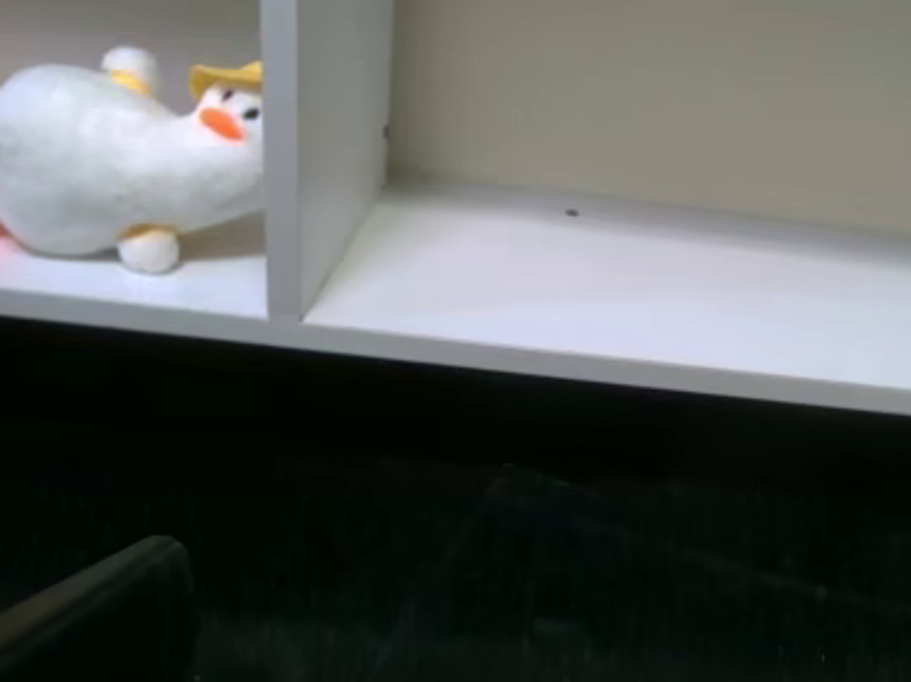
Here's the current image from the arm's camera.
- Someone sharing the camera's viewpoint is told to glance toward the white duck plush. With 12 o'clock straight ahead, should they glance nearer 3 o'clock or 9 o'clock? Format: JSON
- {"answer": "9 o'clock"}
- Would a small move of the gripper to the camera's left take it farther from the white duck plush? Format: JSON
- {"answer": "no"}
